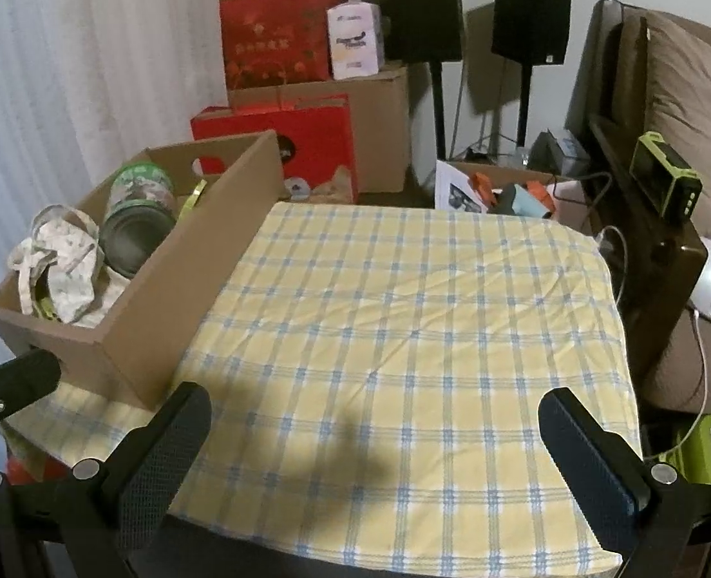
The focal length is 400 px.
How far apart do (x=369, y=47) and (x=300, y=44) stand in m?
0.140

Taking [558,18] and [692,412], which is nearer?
[692,412]

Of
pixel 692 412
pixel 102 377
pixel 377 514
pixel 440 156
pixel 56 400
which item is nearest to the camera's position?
pixel 377 514

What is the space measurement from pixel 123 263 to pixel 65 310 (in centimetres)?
9.5

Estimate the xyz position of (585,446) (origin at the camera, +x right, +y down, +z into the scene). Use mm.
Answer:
(51, 36, 73)

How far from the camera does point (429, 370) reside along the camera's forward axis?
1.003ft

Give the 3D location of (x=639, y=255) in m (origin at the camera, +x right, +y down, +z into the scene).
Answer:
(0.433, -0.046, 0.491)

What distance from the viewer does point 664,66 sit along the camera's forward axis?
23.01 inches

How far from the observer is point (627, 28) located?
662 mm

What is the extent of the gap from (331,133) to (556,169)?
61.3 cm

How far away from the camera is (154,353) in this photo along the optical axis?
11.46 inches

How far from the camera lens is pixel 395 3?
0.667 metres

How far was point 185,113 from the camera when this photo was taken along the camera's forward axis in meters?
0.588

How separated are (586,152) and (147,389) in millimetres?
1055

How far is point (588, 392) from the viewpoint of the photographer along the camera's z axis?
266 mm

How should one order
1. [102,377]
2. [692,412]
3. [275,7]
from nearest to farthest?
[102,377], [692,412], [275,7]

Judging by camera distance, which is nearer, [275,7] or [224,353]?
[224,353]

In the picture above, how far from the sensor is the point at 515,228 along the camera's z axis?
0.433m

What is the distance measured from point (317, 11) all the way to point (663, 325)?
0.834 meters

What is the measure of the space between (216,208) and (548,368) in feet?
1.105

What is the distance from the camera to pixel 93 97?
0.408 metres

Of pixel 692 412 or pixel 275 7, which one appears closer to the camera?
pixel 692 412

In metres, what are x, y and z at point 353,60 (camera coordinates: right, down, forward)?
(-0.008, -0.465, 0.714)
